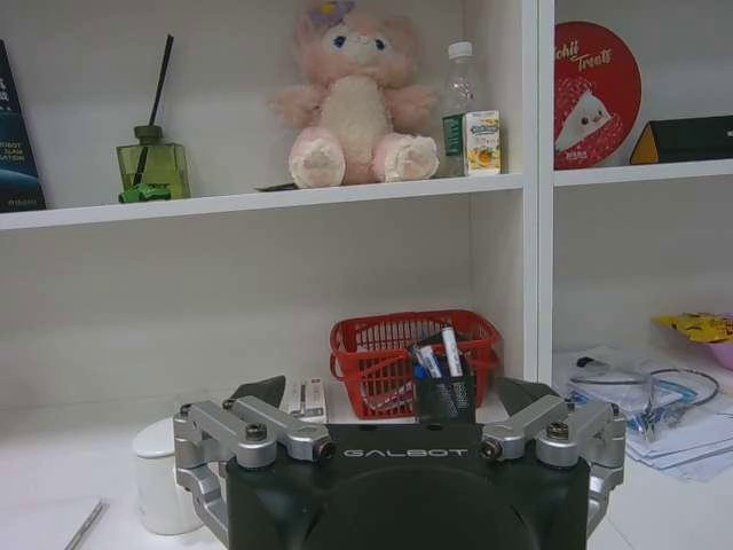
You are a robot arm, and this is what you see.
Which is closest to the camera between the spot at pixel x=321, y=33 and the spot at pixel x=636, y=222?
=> the spot at pixel x=321, y=33
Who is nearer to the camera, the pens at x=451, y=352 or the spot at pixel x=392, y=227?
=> the pens at x=451, y=352
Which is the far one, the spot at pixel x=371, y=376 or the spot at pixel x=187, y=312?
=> the spot at pixel x=187, y=312
